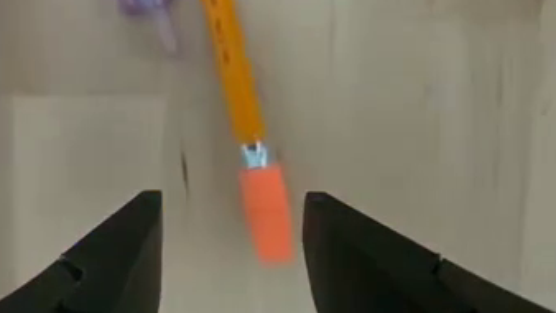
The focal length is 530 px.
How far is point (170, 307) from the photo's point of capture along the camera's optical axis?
140 millimetres

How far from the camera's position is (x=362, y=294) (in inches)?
3.27

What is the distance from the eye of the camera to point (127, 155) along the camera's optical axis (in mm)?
132

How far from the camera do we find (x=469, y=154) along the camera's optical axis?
0.14 meters

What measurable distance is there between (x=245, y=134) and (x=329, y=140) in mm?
21

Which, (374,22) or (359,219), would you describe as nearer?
(359,219)

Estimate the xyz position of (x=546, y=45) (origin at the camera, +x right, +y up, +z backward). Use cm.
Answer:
(6.4, 2.7, -14.0)

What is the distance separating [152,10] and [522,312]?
0.10 m

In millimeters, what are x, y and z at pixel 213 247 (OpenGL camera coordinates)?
(-17, -23, -139)

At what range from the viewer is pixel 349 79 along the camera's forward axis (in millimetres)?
135

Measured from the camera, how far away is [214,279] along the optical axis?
140 millimetres

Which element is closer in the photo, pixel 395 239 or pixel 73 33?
pixel 395 239

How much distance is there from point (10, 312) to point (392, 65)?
0.346 feet

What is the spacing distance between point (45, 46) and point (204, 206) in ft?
0.19

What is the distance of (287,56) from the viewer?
0.434ft

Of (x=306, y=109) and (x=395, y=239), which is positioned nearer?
(x=395, y=239)

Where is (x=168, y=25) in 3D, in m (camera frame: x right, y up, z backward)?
(-0.027, 0.032, -0.128)

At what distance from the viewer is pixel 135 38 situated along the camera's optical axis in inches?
5.01

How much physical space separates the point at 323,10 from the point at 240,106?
31 millimetres

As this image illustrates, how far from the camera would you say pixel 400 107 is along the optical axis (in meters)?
0.14
